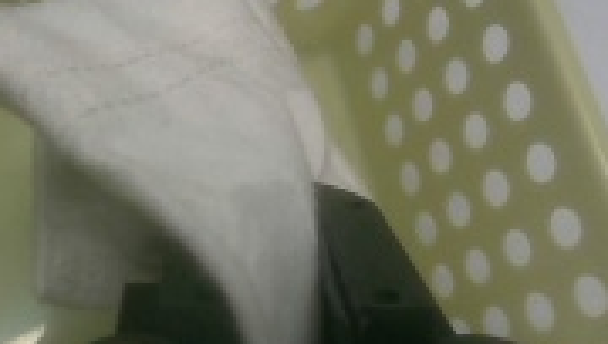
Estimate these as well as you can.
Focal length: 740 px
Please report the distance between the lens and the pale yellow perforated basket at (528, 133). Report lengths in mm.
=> Looks like 174 millimetres.
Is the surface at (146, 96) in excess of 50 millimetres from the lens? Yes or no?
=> Yes.
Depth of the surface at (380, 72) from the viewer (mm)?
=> Estimated at 223 millimetres.
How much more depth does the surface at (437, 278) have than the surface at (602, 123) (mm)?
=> 46 millimetres, approximately.
